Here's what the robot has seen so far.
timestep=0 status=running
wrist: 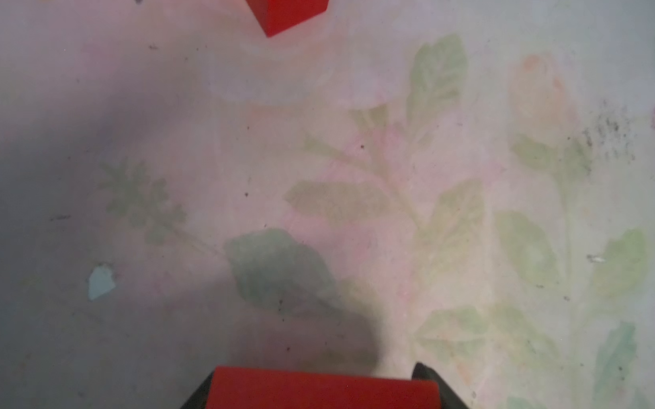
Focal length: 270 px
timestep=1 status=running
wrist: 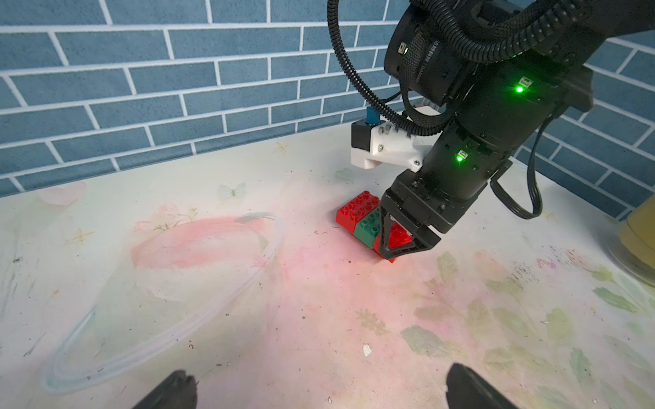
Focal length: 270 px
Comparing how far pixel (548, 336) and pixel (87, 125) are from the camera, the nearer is pixel (548, 336).
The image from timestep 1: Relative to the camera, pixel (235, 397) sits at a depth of 226 mm.
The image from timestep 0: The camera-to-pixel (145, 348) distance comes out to 89 mm.
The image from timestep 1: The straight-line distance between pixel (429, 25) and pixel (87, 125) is 450 mm.
